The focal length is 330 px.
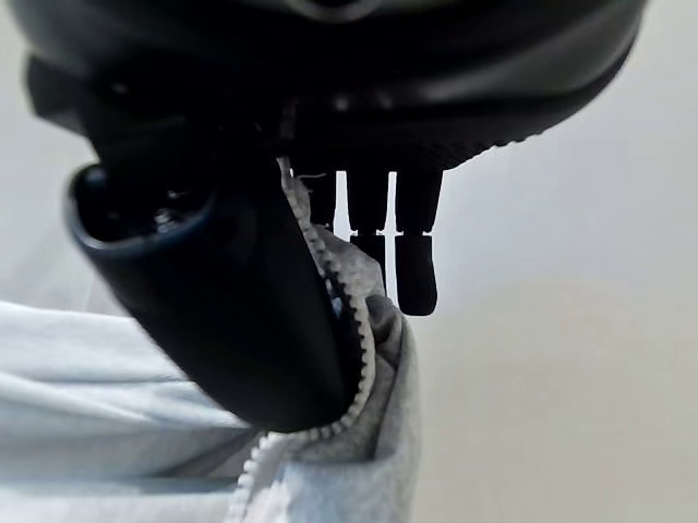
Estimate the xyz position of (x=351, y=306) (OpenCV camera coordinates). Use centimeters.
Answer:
(0.1, 0.9, 8.8)

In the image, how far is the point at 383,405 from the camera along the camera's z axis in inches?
3.72

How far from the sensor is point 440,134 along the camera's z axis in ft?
0.22

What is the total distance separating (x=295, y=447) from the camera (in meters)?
0.09

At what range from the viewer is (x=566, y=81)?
0.201ft

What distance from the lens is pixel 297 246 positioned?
2.80 inches

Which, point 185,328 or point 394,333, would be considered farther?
point 394,333

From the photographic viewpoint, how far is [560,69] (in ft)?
0.19

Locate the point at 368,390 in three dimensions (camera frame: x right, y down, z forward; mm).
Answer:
(5, 32, 88)

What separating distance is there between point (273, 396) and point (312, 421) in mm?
14

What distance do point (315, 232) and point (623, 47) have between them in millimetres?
74

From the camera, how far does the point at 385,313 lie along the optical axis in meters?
0.10

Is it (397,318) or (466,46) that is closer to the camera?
(466,46)

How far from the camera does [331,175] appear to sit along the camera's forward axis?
12.9 centimetres

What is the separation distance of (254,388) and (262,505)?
0.216 feet

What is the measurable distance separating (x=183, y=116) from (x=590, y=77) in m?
0.08

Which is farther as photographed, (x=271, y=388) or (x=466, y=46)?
(x=271, y=388)

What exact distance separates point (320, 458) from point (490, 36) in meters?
0.10

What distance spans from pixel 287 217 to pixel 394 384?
0.190 feet

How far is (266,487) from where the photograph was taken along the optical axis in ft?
0.38

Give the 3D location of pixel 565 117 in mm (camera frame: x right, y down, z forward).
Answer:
(45, -32, 69)
